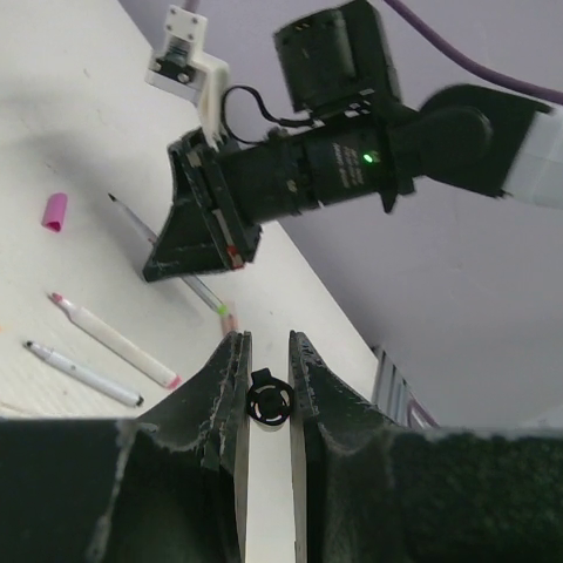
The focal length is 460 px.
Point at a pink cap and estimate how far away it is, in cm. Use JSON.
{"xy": [53, 219], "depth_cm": 32.9}
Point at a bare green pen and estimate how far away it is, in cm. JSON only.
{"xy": [198, 287], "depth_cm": 43.3}
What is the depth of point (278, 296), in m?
0.544
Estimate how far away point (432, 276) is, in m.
0.647
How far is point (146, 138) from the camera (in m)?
0.484
